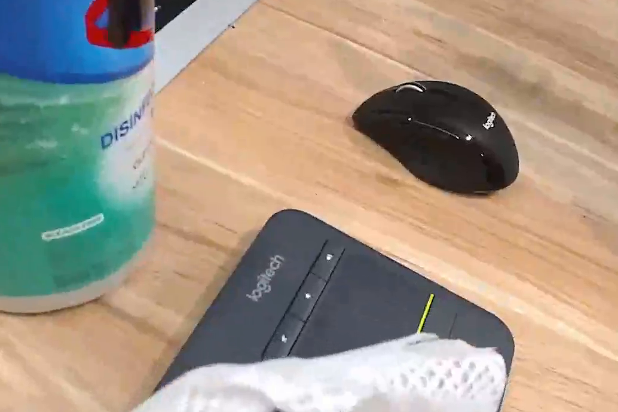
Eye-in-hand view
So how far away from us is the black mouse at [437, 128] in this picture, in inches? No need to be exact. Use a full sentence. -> From where the picture was taken, the black mouse at [437, 128] is about 13 in away.
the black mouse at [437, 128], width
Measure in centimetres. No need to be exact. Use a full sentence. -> Measured across, the black mouse at [437, 128] comes to 6 cm.
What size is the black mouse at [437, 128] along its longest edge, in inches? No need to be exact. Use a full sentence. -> Lengthwise, the black mouse at [437, 128] comes in at around 4 in.
